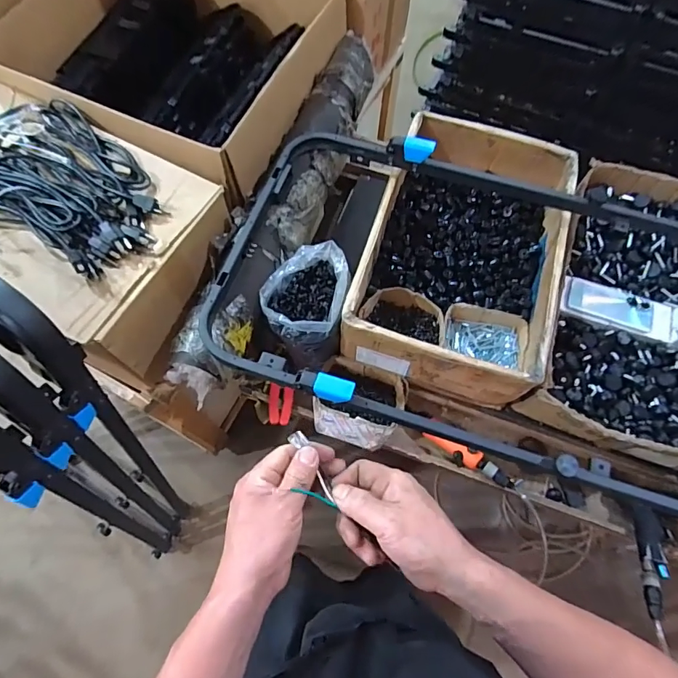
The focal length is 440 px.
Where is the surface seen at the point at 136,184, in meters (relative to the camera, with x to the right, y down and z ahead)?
(-0.352, -0.267, 0.757)

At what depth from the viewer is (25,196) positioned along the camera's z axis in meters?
0.71

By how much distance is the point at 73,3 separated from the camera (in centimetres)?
94.6

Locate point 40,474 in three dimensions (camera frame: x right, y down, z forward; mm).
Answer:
(-440, 200, 645)

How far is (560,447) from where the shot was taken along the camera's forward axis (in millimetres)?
853

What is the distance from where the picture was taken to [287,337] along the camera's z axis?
77.6 cm

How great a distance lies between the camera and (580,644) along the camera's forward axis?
14.18 inches

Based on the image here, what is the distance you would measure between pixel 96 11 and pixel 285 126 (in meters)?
0.55

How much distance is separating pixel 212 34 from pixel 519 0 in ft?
3.19

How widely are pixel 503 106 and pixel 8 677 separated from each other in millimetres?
2784

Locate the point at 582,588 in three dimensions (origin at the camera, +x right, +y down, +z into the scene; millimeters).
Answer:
(714, 733, 1275)

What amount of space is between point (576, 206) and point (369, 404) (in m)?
0.56

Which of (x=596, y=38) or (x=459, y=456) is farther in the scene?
(x=596, y=38)

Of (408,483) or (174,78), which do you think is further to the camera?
(174,78)

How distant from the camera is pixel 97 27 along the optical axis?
1003 mm

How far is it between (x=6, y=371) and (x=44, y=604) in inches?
46.98

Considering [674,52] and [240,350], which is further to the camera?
[674,52]

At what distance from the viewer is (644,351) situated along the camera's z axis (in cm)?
84.6

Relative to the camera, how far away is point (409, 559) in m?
0.39

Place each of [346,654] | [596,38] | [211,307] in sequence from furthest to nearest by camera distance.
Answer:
[596,38], [211,307], [346,654]

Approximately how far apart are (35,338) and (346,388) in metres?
0.41

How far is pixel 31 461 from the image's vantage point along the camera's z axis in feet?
2.04

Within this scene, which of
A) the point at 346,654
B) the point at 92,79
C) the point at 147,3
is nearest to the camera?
the point at 346,654
